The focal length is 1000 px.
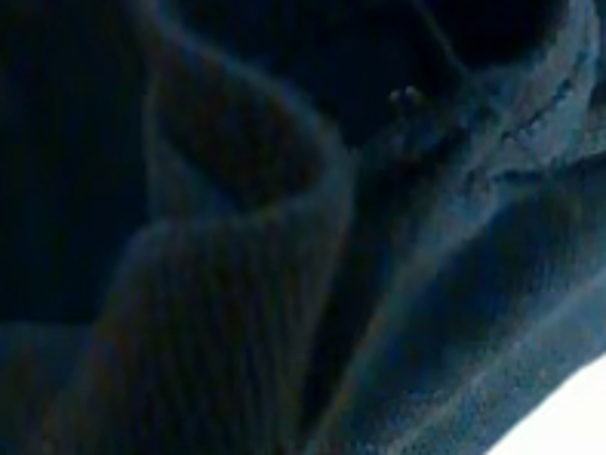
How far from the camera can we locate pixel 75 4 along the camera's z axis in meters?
0.182

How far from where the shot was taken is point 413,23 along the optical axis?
18.1 cm

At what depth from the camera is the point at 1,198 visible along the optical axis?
7.06 inches

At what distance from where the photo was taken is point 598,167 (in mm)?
204

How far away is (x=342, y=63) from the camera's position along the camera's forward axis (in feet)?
0.584

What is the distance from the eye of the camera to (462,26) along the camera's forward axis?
18.4 cm

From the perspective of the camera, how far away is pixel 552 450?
0.801ft

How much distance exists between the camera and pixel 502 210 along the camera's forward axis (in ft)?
0.653

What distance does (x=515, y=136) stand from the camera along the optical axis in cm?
19.0
